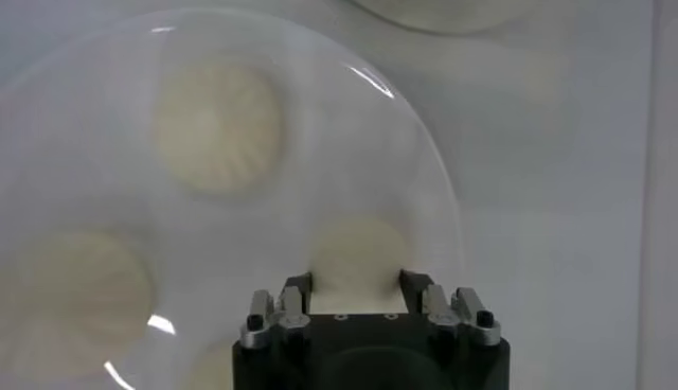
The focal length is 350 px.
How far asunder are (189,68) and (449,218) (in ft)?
0.661

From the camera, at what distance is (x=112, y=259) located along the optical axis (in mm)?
213

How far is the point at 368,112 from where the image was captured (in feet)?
0.793

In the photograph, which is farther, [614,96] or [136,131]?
[614,96]

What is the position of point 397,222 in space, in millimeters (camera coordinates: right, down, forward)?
(41, 15, 255)

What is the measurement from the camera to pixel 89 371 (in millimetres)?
208

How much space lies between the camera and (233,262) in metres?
0.234

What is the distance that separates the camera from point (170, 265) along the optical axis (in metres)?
0.224

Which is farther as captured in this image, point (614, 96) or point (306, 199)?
point (614, 96)

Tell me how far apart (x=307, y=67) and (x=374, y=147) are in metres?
0.070

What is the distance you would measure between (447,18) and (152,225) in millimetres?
260

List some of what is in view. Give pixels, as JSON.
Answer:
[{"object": "bun", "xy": [358, 251]}]

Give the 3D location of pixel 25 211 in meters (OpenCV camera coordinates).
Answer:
(-0.179, 0.005, 0.196)

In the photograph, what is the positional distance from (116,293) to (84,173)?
0.246 feet

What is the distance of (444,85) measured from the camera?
0.278m

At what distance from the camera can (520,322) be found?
0.975 ft

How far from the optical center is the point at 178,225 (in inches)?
8.85
